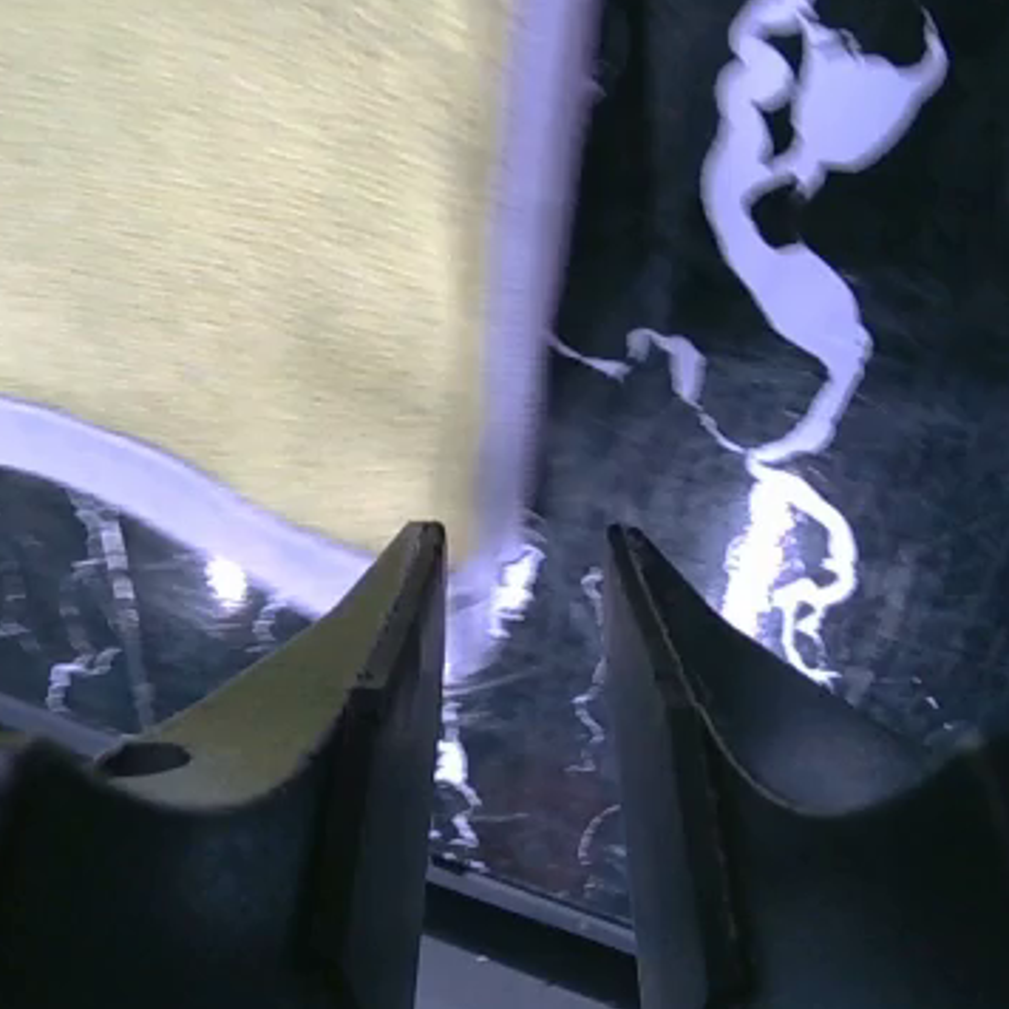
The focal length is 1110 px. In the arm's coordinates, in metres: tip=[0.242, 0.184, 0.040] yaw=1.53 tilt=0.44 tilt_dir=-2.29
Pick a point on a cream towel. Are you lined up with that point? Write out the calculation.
Cream towel: pixel (100, 66)
Going straight down, the gripper lands at: (587, 430)
Gap right in the picture: about -0.069 m
Gap up in the picture: about 0.052 m
Picture right, in the arm's axes = (cos(yaw), sin(yaw)) = (cos(1.53), sin(1.53)) = (0.041, 0.999)
Picture up, in the arm's axes = (-sin(yaw), cos(yaw)) = (-0.999, 0.041)
Move = gap right * picture right + gap up * picture up = -0.069 * (0.041, 0.999) + 0.052 * (-0.999, 0.041) = (-0.055, -0.067) m
Goal = tip + move = (0.242, 0.184) + (-0.055, -0.067) = (0.187, 0.117) m
Length of the move = sqrt((-0.055)^2 + (-0.067)^2) = 0.087 m
Lined up (within 0.02 m)? 0.087 >= 0.02, so no
